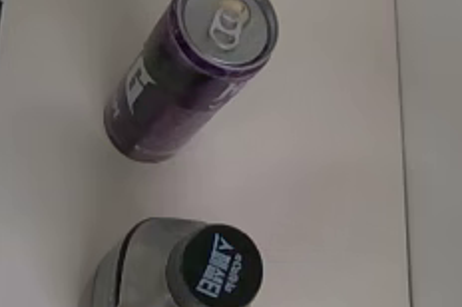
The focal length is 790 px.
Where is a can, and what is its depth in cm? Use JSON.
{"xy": [216, 34], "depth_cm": 38.9}
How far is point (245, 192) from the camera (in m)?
0.538
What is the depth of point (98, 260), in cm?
48.3
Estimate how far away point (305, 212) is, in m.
0.553
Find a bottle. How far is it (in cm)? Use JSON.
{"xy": [166, 300], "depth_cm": 35.0}
